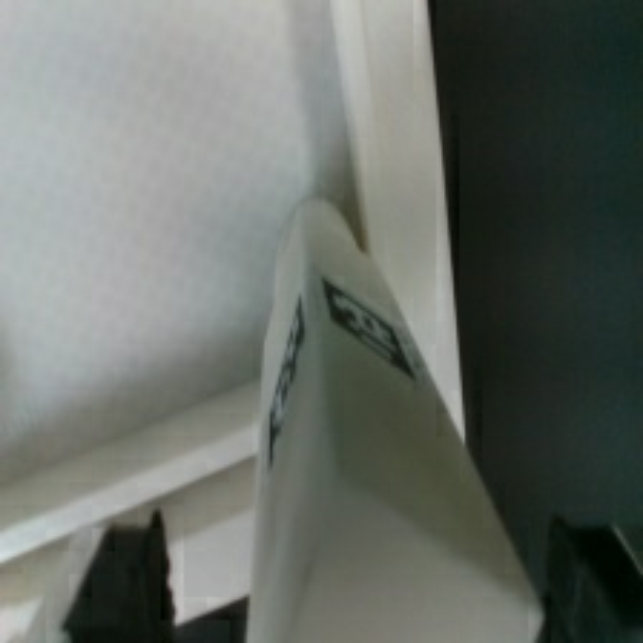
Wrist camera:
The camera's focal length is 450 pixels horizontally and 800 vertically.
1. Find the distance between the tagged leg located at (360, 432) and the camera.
That's 2.8 in.
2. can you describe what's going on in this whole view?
a blurry close-up shows a long white piece with flat sides and black and white markings, pointing away from the camera. behind it are a pale panel and white strips, with a dark area along the right. black gripper fingers show at the bottom corners.
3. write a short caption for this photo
a white post-like piece with black and white markings, seen up close between the dark fingers of a gripper.
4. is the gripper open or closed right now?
it looks open
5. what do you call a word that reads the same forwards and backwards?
it's called a palindrome, like 'level'.
